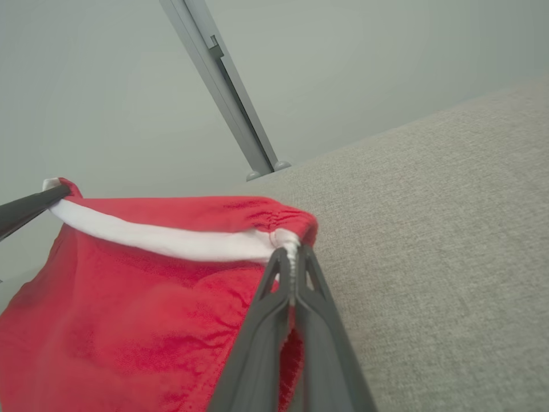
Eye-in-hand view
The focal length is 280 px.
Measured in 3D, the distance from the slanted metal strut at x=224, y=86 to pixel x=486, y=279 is 570 mm.
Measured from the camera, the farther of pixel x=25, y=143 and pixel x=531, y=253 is pixel x=25, y=143.
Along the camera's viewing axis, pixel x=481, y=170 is 175 mm out.
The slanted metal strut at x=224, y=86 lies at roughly 582 mm from the camera.
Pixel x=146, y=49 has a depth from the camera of 545 mm.
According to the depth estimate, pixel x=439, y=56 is 516 mm from the camera.
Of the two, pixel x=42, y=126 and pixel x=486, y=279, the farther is pixel x=42, y=126.
